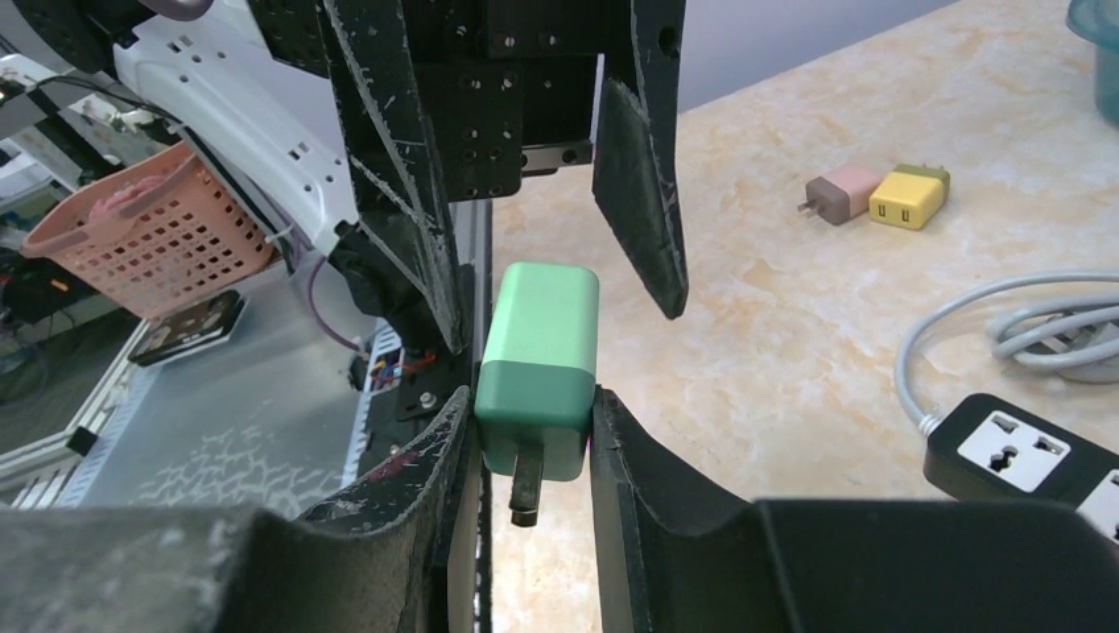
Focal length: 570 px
If the green plug located at (533, 401) were picked up and set down at the pink basket located at (176, 244), it would have traveled across the image to the left.
toward the pink basket located at (176, 244), the camera-relative depth direction for the green plug located at (533, 401): farther
In this shot, the vertical image direction of the green plug located at (533, 401) with respect to the pink basket located at (176, 244) is down.
